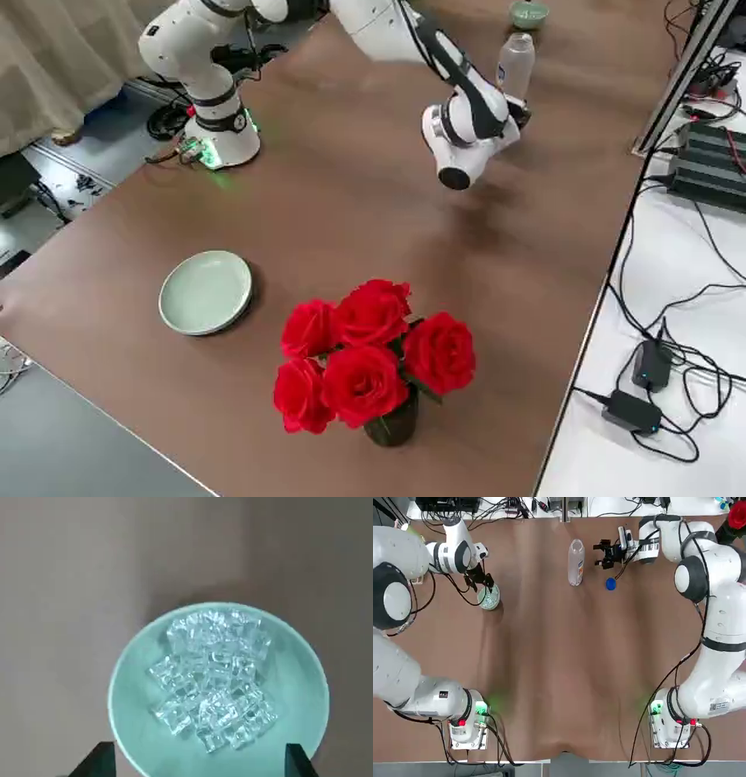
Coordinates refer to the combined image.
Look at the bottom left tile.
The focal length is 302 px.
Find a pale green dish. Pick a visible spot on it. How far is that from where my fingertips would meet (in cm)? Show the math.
Where the fingertips would meet: at (201, 748), depth ≈ 15.6 cm
Pale green dish: at (309, 709), depth ≈ 19.5 cm
Forward = object depth - fingertip depth = 19.5 - 15.6 = 3.9 cm
Right of the fingertips ≈ 6.8 cm
Down from the fingertips ≈ -1.2 cm
Distance = sqrt(forward^2 + right^2 + down^2) = sqrt(3.9^2 + 6.8^2 + (-1.2)^2) = 7.9 cm
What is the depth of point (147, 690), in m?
0.218
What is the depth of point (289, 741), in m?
0.206
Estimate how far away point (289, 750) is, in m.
0.130
